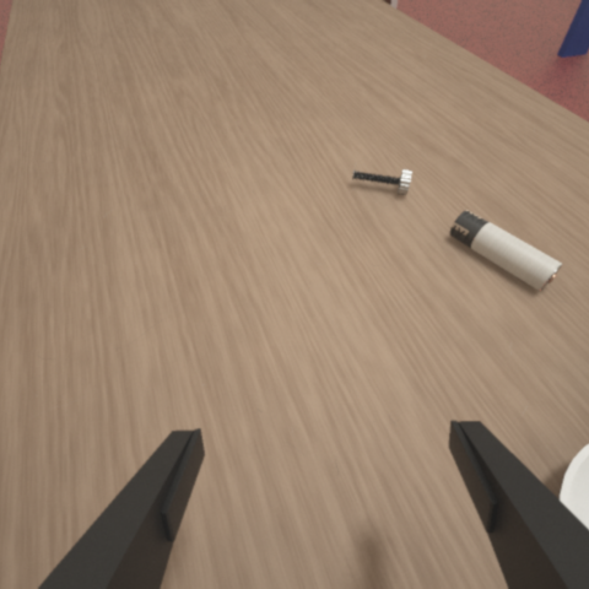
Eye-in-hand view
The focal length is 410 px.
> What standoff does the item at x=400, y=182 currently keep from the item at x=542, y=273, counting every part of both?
4.9cm
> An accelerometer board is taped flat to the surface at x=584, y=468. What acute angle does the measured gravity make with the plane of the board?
36 deg
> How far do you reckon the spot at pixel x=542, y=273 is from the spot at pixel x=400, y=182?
12.3cm
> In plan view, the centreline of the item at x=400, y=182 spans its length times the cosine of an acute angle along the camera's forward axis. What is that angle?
77 deg
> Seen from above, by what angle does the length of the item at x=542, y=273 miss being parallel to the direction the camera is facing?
41 deg
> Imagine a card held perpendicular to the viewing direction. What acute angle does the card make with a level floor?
41 deg
